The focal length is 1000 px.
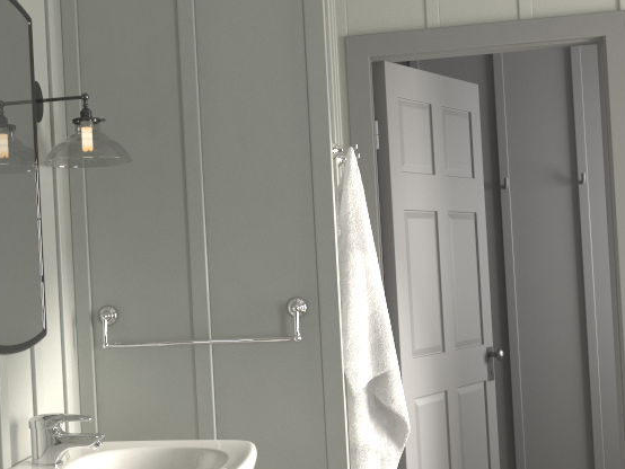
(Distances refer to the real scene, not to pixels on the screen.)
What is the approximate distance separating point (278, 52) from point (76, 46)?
0.59 meters

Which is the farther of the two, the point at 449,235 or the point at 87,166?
the point at 449,235

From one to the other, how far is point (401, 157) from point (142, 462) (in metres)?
1.86

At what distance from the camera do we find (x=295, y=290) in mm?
2796

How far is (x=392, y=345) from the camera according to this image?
9.50ft

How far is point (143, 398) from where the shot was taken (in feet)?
9.24

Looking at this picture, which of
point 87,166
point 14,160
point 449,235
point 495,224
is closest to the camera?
point 14,160

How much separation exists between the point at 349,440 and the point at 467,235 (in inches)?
61.4

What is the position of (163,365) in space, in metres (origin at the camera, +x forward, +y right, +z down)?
(2.81, -0.43, 0.38)

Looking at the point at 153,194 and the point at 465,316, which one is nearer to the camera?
the point at 153,194

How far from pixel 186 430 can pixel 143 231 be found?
22.8 inches

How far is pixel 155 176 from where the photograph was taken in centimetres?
283

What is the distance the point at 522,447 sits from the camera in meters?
5.02

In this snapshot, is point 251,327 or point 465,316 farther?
point 465,316

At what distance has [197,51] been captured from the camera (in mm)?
2836

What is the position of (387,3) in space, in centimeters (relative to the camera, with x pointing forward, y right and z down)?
(383, 28, -87)

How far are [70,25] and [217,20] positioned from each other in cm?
43

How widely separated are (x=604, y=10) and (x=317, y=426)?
1.96 metres

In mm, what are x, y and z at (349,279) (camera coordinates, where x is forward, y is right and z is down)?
(2849, 101, 126)

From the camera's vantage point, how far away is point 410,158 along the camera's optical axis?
3983mm

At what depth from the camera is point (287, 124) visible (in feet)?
9.22

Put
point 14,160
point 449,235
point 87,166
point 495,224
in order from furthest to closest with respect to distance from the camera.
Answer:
point 495,224, point 449,235, point 87,166, point 14,160

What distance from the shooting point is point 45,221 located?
2.61 metres
